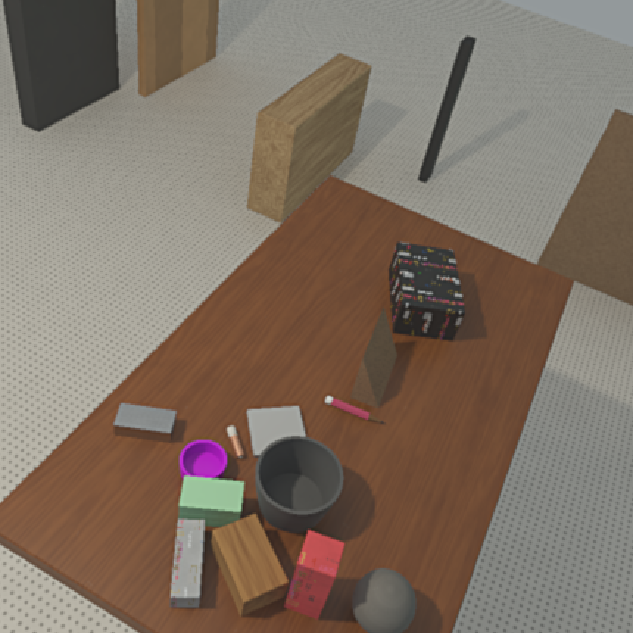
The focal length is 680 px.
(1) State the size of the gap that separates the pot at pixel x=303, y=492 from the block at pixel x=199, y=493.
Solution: 1.3 centimeters
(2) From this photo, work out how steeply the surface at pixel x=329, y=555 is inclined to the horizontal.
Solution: 0°
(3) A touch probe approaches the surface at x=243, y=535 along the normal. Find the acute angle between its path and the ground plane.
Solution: 90°
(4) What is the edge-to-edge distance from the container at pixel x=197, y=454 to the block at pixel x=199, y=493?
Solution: 0.7 centimeters
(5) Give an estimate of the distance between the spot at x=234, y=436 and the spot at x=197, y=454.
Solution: 5.0 centimeters
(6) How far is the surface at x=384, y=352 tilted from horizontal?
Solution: 64°
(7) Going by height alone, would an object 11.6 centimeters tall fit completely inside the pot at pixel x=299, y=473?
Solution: no
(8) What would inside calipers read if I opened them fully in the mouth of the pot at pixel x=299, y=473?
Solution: 9.4 centimeters
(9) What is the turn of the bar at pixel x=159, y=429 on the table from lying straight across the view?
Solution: 4°
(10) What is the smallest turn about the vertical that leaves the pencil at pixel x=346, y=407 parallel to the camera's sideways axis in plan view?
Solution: 21°
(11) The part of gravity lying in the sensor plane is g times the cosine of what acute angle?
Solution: 45°
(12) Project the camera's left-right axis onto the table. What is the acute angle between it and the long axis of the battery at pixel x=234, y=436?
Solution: 69°
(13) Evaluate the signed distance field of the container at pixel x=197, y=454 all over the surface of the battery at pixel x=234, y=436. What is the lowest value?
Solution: 1.6 centimeters
